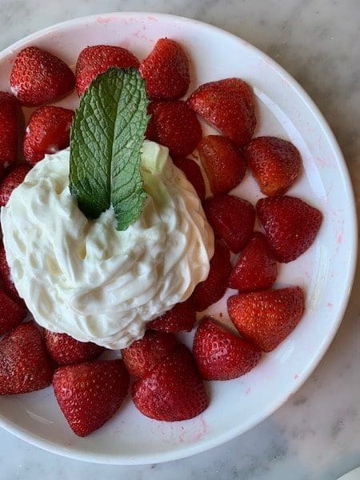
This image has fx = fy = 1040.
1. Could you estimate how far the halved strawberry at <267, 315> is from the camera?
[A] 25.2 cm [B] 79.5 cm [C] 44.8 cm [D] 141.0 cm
C
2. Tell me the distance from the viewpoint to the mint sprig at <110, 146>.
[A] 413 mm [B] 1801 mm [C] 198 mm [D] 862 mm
A
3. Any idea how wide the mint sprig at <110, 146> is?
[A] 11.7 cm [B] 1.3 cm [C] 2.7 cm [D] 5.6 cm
C
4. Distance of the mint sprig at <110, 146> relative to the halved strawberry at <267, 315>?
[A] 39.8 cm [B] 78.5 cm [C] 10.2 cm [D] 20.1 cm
C
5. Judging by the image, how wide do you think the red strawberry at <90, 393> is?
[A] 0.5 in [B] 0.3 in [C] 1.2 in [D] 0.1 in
C
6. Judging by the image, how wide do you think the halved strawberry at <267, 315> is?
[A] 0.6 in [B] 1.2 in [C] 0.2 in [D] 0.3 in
B
